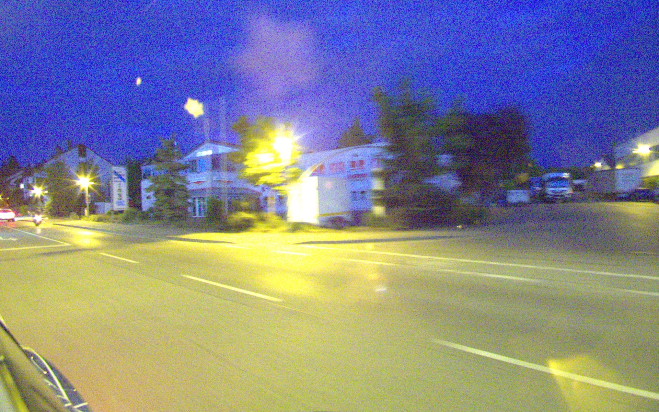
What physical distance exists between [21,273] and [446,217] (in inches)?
619

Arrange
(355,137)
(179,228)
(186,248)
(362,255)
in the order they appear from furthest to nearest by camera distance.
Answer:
(355,137) → (179,228) → (186,248) → (362,255)

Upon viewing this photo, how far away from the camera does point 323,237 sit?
13.5m

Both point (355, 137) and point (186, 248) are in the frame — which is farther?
point (355, 137)

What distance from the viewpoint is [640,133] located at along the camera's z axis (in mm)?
52874

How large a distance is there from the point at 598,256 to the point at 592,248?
3.90ft

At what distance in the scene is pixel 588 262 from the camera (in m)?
7.67

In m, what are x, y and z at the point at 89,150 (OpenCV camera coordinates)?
(-43.81, -9.92, 63.97)

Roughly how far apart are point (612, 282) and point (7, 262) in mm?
14521

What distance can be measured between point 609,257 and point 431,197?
7687 mm

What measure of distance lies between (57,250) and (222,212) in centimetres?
859

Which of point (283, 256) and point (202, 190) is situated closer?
point (283, 256)

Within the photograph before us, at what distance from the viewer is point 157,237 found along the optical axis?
1739 centimetres

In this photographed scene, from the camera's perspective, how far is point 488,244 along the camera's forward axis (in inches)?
439

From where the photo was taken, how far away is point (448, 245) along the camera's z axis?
36.2 ft

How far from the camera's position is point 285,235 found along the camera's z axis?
48.9ft

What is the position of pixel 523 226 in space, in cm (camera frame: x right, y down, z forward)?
(914, 94, 1567)

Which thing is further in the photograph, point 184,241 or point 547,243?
point 184,241

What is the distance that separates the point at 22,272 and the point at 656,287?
1279 cm

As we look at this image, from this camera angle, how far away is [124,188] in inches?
1298

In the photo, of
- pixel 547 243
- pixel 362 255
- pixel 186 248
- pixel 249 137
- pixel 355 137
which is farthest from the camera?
pixel 355 137

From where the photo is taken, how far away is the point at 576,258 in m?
8.25

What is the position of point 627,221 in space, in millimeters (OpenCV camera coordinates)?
(14441, 793, 16291)
